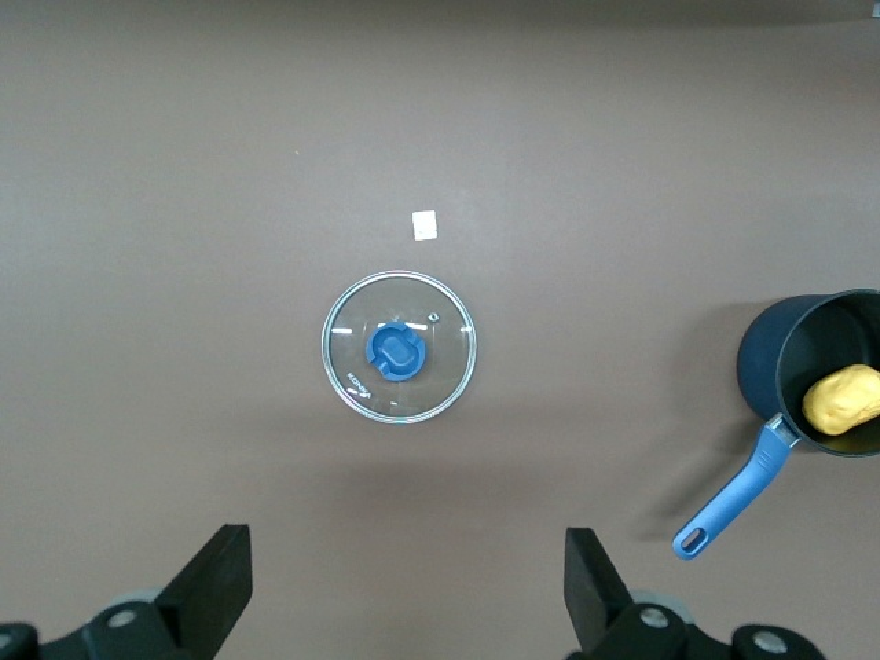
If the image were rotated 180 degrees in its own plane, which side of the potato @ (842, 402) would the small white tag @ (422, 219) be on, right or left? -> right
To bring the potato @ (842, 402) to the middle of the view, should the viewport pan left or right? -> right
If a horizontal line swept up the image from its bottom edge, which would it touch first, the small white tag @ (422, 219) or the blue knob @ (395, 349)? -> the blue knob
